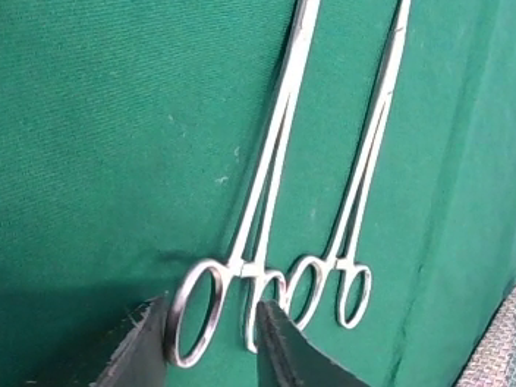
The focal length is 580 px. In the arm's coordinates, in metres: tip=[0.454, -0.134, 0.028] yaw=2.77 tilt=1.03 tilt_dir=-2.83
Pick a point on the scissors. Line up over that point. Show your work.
Scissors: at (238, 267)
Where the gripper would land: (186, 302)
Offset right in the image ≈ 0.025 m
Offset up in the image ≈ 0.003 m
Image right, in the arm's axes = (cos(yaw), sin(yaw)) = (cos(2.77), sin(2.77)) = (-0.932, 0.363)
Image up, in the arm's axes = (-sin(yaw), cos(yaw)) = (-0.363, -0.932)
Move = offset right × image right + offset up × image up = 0.025 × (-0.932, 0.363) + 0.003 × (-0.363, -0.932) = (-0.024, 0.006) m
Target = tip + move = (0.454, -0.134) + (-0.024, 0.006) = (0.430, -0.128) m
Distance to move = √((-0.024)² + 0.006²) = 0.025 m
Lined up before the move (within 0.02 m)? 0.025 ≥ 0.02, so no
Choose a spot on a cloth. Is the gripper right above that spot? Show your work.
Cloth: at (19, 76)
Where the gripper would land: (186, 302)
Offset right in the image ≈ -0.043 m
Offset up in the image ≈ 0.060 m
Image right, in the arm's axes = (cos(yaw), sin(yaw)) = (cos(2.77), sin(2.77)) = (-0.932, 0.363)
Image up, in the arm's axes = (-sin(yaw), cos(yaw)) = (-0.363, -0.932)
Move = offset right × image right + offset up × image up = -0.043 × (-0.932, 0.363) + 0.060 × (-0.363, -0.932) = (0.018, -0.072) m
Target = tip + move = (0.454, -0.134) + (0.018, -0.072) = (0.472, -0.206) m
Distance to move = √(0.018² + (-0.072)²) = 0.074 m
Lined up (within 0.02 m)? 0.074 ≥ 0.02, so no
